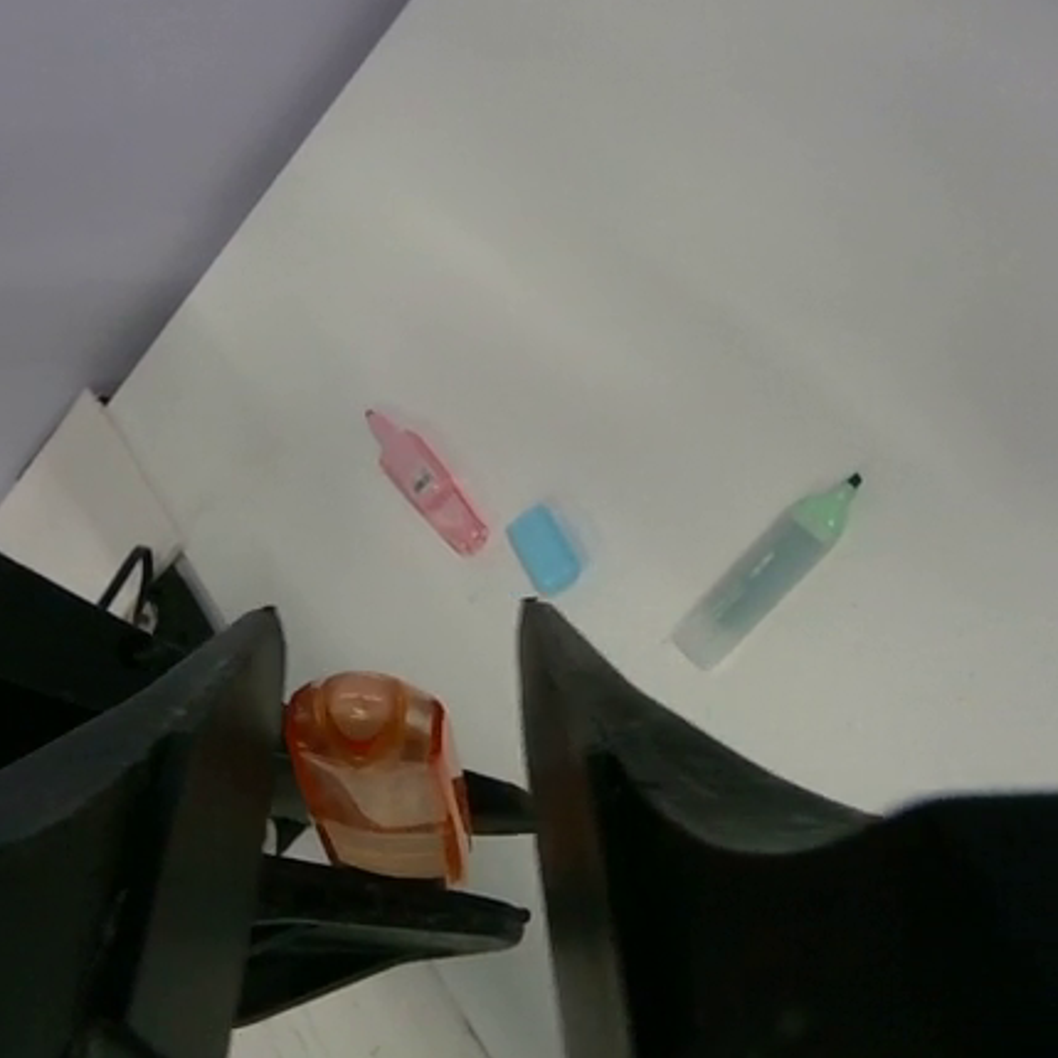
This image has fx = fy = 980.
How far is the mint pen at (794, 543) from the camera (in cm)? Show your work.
Real span ≈ 10.2 cm
Opposite edges: (687, 651), (859, 479)
Apparent span = √((859 − 687)² + (651 − 479)²) = 243 px
Distance = focal length × real span ÷ apparent span = 980 × 10.2 ÷ 243 = 41.1 cm
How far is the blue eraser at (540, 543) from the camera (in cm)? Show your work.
Real span ≈ 4.1 cm
Opposite edges: (524, 514), (566, 587)
Apparent span = √((566 − 524)² + (587 − 514)²) = 84 px
Distance = focal length × real span ÷ apparent span = 980 × 4.1 ÷ 84 = 47.8 cm
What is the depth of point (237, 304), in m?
0.66
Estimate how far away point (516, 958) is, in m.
0.44
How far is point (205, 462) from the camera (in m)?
0.64
